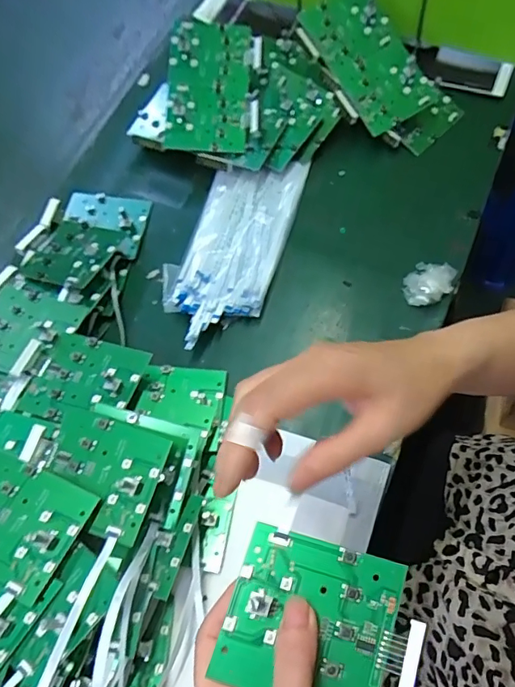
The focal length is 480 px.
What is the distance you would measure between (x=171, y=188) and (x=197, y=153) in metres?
0.059

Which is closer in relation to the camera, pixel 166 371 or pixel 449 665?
pixel 449 665

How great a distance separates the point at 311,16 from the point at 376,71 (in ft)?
0.316

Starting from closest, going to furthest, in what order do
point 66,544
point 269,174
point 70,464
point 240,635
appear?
1. point 240,635
2. point 66,544
3. point 70,464
4. point 269,174

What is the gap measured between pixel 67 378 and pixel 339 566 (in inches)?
10.87

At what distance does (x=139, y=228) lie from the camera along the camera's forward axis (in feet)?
1.730

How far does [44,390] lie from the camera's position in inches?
15.68

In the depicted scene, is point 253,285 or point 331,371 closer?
point 331,371

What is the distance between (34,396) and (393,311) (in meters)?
0.309

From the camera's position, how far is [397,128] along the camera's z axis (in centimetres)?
54.1

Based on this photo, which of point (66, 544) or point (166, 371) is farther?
point (166, 371)

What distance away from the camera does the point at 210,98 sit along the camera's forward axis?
0.569 m

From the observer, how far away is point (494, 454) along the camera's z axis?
427 millimetres

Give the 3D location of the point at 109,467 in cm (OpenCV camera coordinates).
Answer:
(-10.0, 8.9, 33.6)

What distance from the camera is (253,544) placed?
0.756ft

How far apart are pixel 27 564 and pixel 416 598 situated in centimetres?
30.6

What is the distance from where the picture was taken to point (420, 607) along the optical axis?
36.7cm

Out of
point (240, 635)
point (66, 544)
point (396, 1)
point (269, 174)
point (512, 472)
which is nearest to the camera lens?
point (240, 635)

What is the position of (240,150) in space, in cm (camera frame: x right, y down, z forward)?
(-1.0, -18.5, 53.6)

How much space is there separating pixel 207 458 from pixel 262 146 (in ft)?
1.082

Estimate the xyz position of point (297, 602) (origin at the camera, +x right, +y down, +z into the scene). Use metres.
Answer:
(0.020, 0.125, 0.209)

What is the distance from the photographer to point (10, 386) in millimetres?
413

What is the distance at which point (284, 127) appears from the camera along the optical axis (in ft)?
1.800
